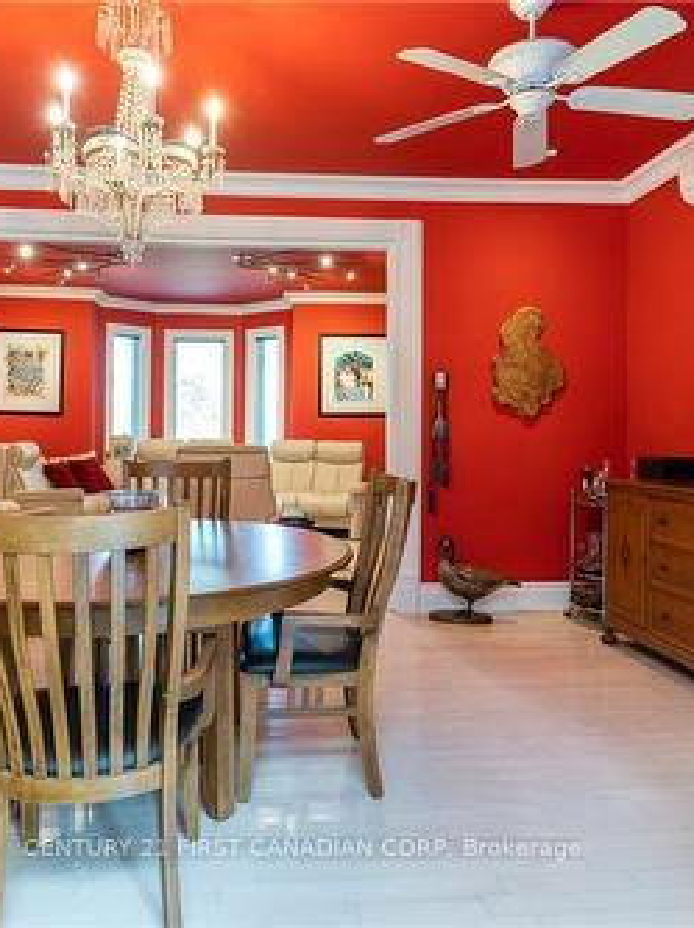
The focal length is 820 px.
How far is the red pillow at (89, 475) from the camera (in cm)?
607.6
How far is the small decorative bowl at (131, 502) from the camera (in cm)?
269.9
